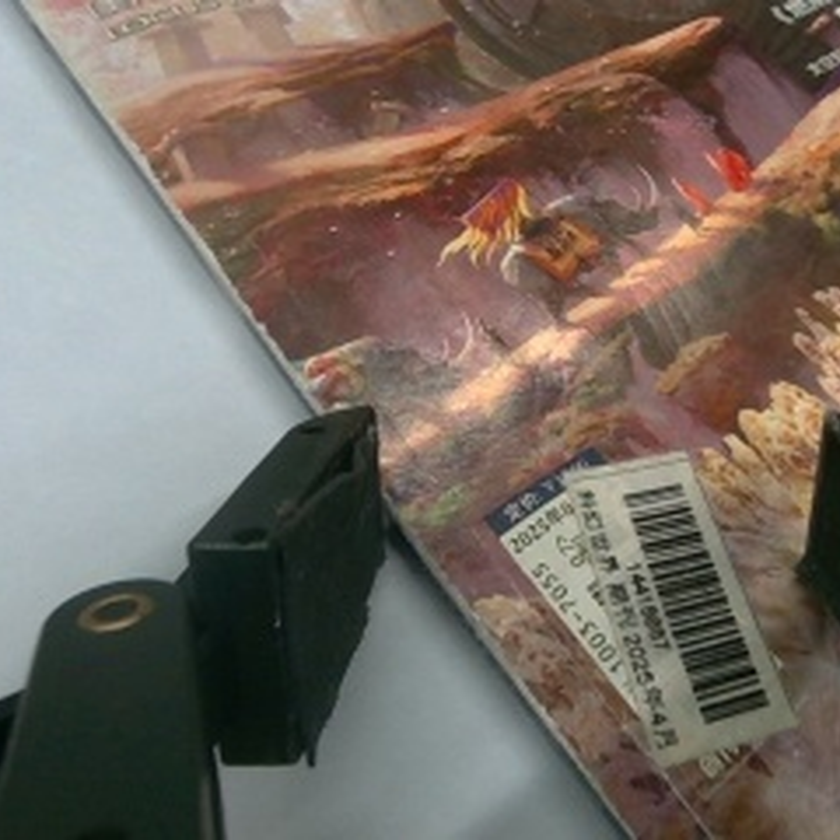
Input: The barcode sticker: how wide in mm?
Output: 18
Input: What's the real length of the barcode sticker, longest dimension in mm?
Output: 39
